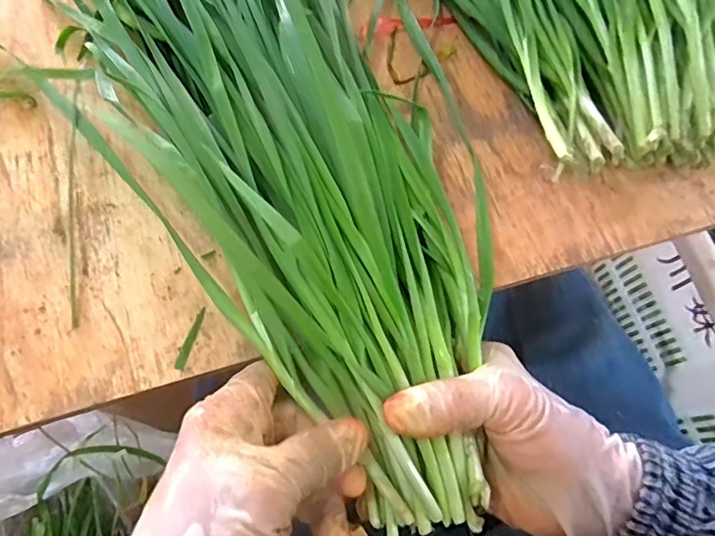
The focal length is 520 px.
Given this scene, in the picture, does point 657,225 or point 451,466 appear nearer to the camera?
point 451,466

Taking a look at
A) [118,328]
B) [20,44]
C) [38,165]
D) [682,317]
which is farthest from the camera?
[682,317]

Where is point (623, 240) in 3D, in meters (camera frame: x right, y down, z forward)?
(0.164, -0.018, 0.348)

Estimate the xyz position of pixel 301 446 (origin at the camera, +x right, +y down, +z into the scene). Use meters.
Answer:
(-0.024, 0.071, 0.208)

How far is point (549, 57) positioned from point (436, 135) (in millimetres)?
82

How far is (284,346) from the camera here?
246 mm

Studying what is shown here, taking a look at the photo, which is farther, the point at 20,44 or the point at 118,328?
the point at 20,44

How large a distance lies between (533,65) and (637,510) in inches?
9.92

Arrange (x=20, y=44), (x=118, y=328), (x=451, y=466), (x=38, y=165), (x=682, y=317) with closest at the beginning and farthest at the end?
(x=451, y=466)
(x=118, y=328)
(x=38, y=165)
(x=20, y=44)
(x=682, y=317)

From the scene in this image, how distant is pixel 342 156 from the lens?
26.9 cm

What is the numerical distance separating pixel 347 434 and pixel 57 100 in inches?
10.80

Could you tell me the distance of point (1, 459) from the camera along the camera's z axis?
0.530 metres

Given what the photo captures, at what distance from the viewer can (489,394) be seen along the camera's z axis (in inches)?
9.00

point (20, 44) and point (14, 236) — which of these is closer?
point (14, 236)

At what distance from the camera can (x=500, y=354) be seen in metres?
0.266

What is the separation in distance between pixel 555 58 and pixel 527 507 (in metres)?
0.262

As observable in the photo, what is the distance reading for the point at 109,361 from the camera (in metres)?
0.271

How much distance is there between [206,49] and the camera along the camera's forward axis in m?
0.283

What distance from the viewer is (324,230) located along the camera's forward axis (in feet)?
0.822

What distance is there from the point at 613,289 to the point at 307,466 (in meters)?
0.590

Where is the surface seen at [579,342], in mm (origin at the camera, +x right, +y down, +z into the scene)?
(162, 55, 413)

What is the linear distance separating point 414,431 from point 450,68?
0.267m

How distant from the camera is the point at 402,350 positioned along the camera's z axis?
0.797 feet
